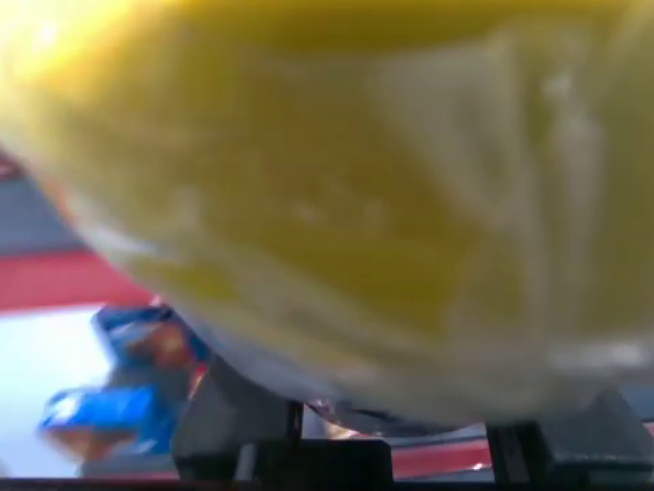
depth of the spot at column 130, row 377 (centimeters) = 64.4
depth of the spot at column 59, row 422 (centimeters) = 52.5
depth of the spot at column 64, row 289 (centimeters) = 33.1
depth of the spot at column 15, row 289 (centimeters) = 33.1
